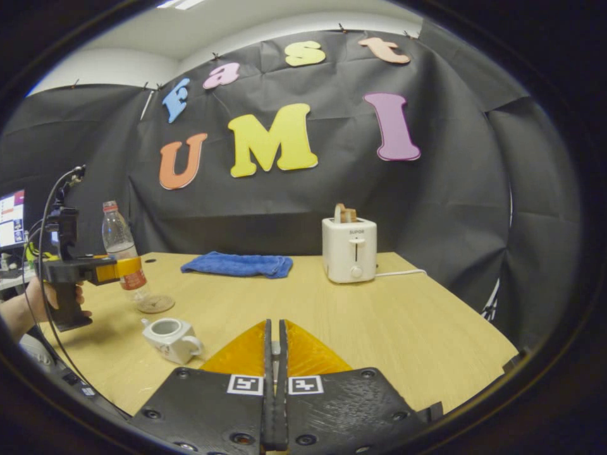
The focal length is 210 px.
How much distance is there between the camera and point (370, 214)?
2.106 ft

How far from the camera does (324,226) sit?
58.7 cm

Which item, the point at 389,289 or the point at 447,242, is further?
the point at 447,242

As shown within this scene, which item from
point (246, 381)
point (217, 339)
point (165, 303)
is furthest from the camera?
point (165, 303)

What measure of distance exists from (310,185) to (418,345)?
0.599 meters

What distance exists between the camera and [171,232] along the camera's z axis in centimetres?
82.5

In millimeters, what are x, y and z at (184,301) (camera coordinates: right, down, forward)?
(-263, 189, 365)

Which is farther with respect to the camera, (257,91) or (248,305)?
(257,91)

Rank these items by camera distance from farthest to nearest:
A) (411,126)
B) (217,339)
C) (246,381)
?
(411,126) > (217,339) > (246,381)

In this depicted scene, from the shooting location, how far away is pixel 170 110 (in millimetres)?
832

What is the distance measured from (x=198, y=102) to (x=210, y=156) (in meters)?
0.436

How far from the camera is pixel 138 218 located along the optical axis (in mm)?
859

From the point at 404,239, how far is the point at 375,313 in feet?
1.310

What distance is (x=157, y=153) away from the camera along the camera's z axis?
85.2 cm

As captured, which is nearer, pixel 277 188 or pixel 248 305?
pixel 248 305

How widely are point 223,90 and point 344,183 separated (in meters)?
0.820

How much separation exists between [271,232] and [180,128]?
32.59 inches

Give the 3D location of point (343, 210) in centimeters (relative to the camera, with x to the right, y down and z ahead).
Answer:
(11.0, -5.2, 54.0)

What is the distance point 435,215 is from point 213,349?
0.709 m

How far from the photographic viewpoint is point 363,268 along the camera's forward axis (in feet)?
1.491

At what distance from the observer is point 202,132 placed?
774 mm

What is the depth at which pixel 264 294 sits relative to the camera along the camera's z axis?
42.9 centimetres

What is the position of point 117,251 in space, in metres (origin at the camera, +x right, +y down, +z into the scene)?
(-0.286, 0.042, 0.210)
